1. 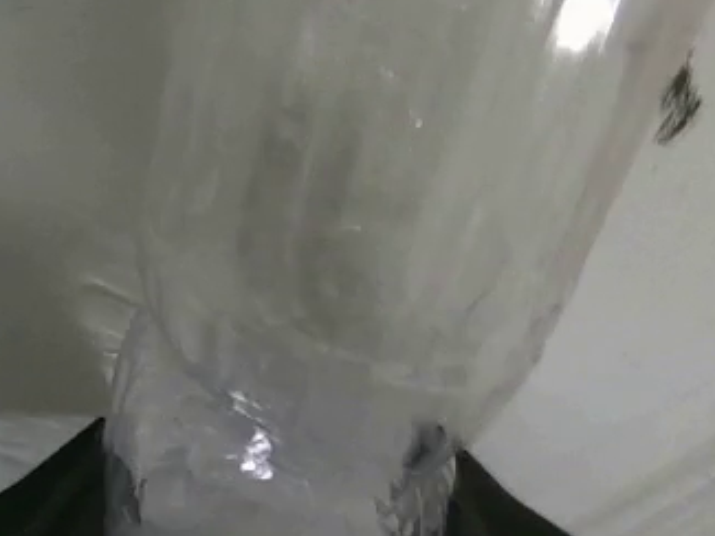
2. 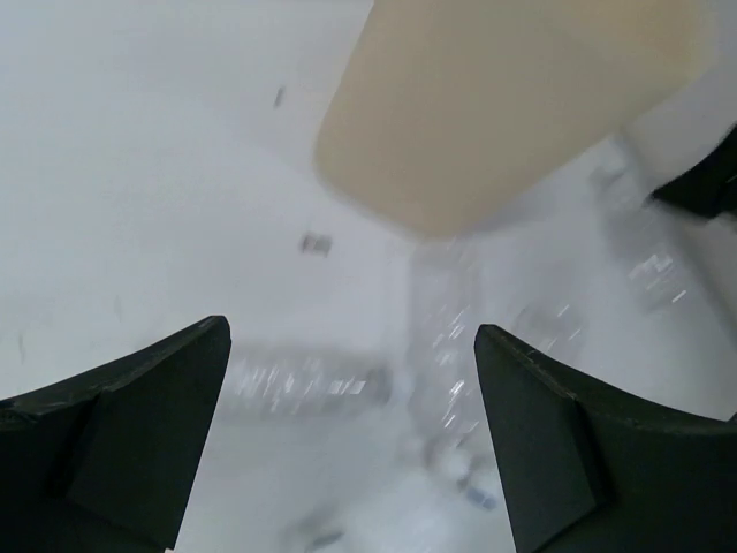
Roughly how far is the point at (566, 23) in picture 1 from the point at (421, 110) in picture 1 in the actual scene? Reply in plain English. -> Straight-line distance, the point at (566, 23) in picture 1 to the point at (421, 110) in picture 1: 1.2 inches.
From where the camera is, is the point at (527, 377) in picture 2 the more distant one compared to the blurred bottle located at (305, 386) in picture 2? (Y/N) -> N
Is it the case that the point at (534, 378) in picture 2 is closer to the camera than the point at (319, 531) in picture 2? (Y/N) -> Y
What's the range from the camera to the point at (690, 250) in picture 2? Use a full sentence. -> Judging by eye, the point at (690, 250) in picture 2 is 26.7 inches from the camera.
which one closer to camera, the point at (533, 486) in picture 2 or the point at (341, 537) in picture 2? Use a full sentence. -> Of the point at (533, 486) in picture 2 and the point at (341, 537) in picture 2, the camera is closer to the point at (533, 486) in picture 2.
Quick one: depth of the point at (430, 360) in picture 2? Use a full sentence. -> The camera is separated from the point at (430, 360) in picture 2 by 17.2 inches.
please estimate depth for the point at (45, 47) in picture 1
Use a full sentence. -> The estimated depth of the point at (45, 47) in picture 1 from the camera is 4.8 inches.
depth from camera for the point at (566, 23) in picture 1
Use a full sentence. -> The point at (566, 23) in picture 1 appears at a camera distance of 6.2 inches.
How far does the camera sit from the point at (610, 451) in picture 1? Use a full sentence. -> The point at (610, 451) in picture 1 appears at a camera distance of 8.8 inches.
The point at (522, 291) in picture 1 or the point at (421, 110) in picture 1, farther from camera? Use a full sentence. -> Of the point at (522, 291) in picture 1 and the point at (421, 110) in picture 1, the one sitting further away is the point at (522, 291) in picture 1.
